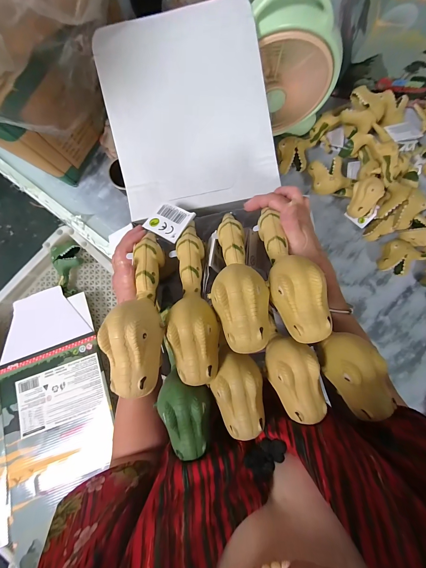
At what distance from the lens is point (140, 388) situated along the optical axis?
0.595 ft

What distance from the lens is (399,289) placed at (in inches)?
21.39

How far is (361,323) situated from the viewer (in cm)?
53.8

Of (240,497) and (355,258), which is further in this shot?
(355,258)

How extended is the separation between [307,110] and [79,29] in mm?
377

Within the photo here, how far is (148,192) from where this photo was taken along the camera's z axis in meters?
0.340

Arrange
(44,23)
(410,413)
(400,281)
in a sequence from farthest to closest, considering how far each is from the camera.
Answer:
(400,281)
(44,23)
(410,413)

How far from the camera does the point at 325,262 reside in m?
0.295

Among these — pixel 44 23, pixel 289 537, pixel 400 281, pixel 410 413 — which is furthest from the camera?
pixel 400 281

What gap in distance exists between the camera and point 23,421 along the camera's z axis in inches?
19.33

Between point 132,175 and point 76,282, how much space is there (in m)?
0.381

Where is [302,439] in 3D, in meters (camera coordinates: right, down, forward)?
(0.072, 0.126, 0.199)

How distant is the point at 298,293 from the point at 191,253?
12.6 cm

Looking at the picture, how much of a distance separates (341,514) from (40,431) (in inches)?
21.65

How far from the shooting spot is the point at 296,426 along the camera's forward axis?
0.697 feet

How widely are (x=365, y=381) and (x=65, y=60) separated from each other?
0.540 metres

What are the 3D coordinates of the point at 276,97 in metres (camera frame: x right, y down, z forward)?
(0.105, -0.310, 0.409)

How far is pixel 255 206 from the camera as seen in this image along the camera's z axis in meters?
0.314

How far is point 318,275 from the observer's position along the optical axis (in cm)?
19.1

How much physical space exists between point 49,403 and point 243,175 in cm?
56.8

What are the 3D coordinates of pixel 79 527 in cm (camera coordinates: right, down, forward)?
(-11.9, 21.6, 21.8)

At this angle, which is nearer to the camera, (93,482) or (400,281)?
(93,482)

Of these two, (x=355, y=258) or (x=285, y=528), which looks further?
(x=355, y=258)
